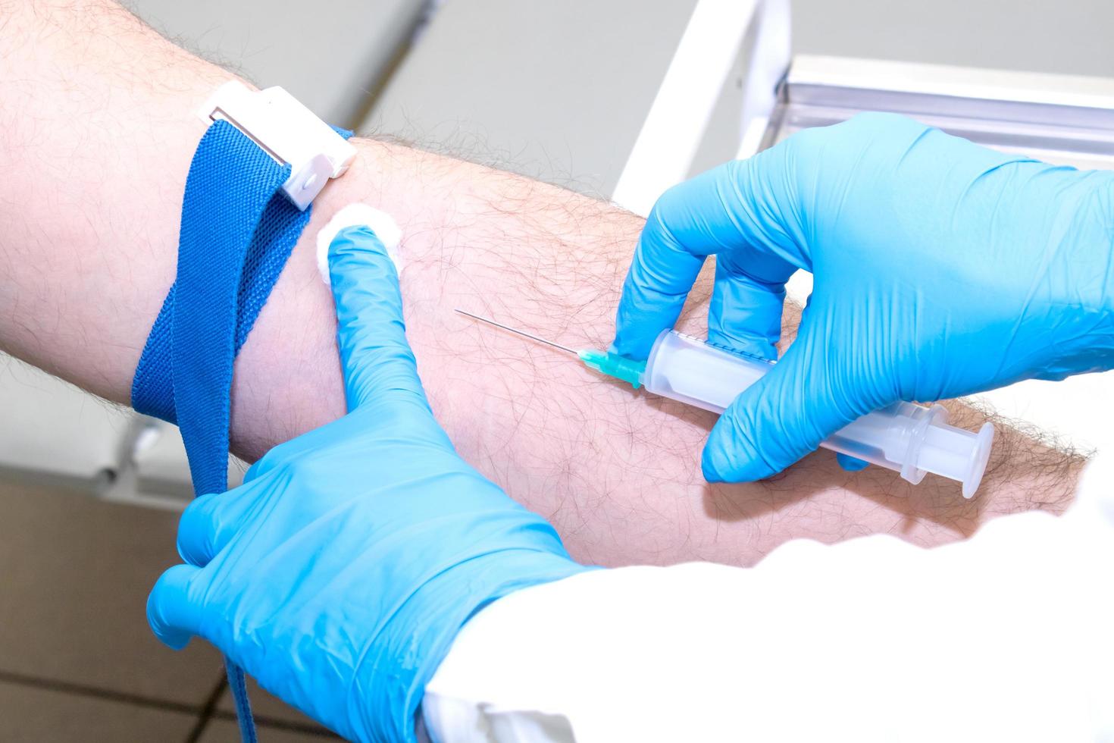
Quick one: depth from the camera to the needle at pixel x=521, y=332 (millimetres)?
330 millimetres.
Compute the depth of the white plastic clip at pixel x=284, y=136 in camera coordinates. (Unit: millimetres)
314 millimetres.
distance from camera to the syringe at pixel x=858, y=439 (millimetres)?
303 millimetres.
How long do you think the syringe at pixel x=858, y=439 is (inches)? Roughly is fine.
6 inches.
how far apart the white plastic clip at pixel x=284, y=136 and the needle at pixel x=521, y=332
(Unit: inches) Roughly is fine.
3 inches.
